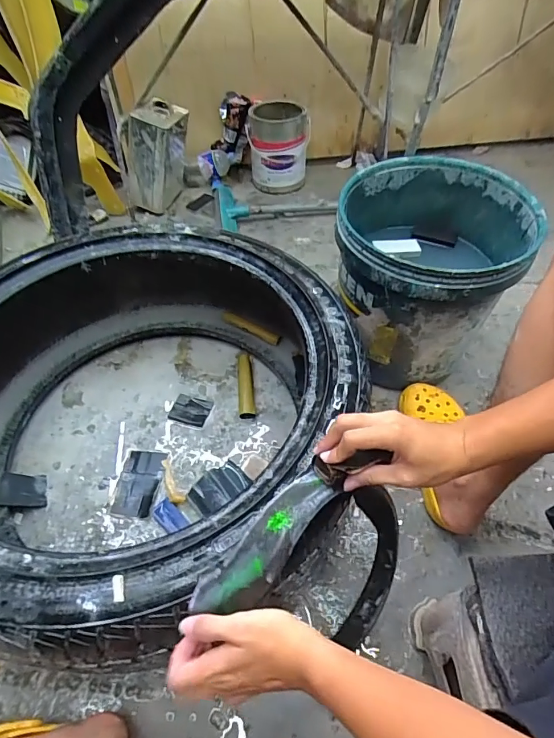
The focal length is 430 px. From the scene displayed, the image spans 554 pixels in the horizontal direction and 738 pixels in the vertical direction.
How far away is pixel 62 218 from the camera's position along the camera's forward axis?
1023 millimetres

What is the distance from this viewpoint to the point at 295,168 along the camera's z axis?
1.25 metres

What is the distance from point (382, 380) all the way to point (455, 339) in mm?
166

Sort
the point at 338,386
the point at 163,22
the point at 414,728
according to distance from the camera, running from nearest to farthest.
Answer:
1. the point at 414,728
2. the point at 338,386
3. the point at 163,22

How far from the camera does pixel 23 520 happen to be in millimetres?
692

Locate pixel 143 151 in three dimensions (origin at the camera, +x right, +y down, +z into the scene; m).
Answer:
(-0.349, -0.567, 1.103)

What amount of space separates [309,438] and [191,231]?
1.515ft

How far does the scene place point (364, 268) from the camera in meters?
0.64

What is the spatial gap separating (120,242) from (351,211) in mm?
420

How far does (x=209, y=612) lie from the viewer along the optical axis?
1.247 ft

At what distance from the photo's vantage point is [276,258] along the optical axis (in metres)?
0.71

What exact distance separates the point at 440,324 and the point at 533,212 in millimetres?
227

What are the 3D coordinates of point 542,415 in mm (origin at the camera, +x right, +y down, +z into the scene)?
(227, 40, 370)

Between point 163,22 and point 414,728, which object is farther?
point 163,22

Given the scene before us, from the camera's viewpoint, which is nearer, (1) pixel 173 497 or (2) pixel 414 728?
(2) pixel 414 728

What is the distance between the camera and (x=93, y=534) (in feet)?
2.23

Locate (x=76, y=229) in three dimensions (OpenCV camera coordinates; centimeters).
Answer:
(-49.9, -34.8, 104.8)

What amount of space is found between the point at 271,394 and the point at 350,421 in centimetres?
44.3

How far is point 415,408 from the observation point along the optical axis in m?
0.77

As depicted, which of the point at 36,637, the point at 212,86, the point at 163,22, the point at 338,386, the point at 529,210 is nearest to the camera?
the point at 36,637

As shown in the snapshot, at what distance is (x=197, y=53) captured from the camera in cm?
108.7

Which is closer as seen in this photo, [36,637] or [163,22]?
[36,637]

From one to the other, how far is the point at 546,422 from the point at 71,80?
1066mm
